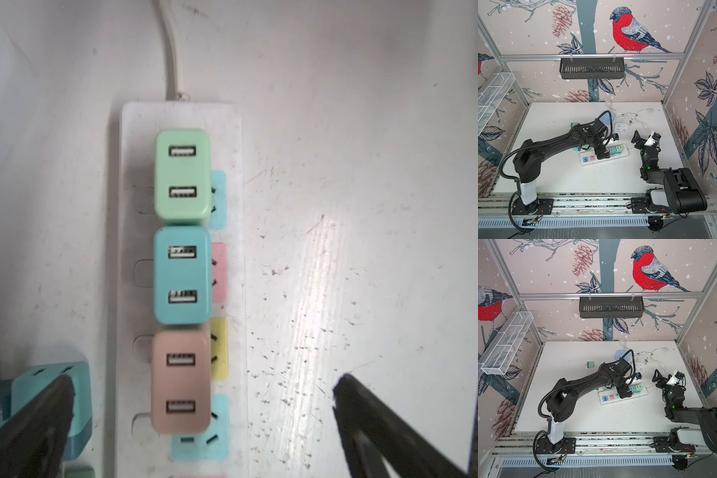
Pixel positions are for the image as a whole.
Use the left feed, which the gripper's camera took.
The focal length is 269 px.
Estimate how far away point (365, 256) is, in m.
0.197
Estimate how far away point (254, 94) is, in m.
0.204
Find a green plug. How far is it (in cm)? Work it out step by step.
Location: (181, 178)
Edge pixels: (181, 127), (183, 223)
Apparent size = sqrt((183 - 181)^2 + (223 - 127)^2) = 96 px
Physical size ≈ 4.1 cm
Distance from the camera = focal length * physical size / apparent size = 269 * 4.1 / 96 = 11.5 cm
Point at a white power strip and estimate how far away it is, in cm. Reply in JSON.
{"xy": [230, 136], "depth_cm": 16.9}
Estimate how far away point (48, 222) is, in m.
0.193
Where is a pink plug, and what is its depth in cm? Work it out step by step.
Location: (181, 382)
Edge pixels: (151, 378), (210, 378)
Apparent size = 210 - 151 = 59 px
Physical size ≈ 2.6 cm
Distance from the camera = focal length * physical size / apparent size = 269 * 2.6 / 59 = 11.9 cm
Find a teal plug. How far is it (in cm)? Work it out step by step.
Location: (182, 281)
Edge pixels: (153, 275), (211, 275)
Apparent size = 211 - 153 = 58 px
Physical size ≈ 2.6 cm
Distance from the camera = focal length * physical size / apparent size = 269 * 2.6 / 58 = 12.1 cm
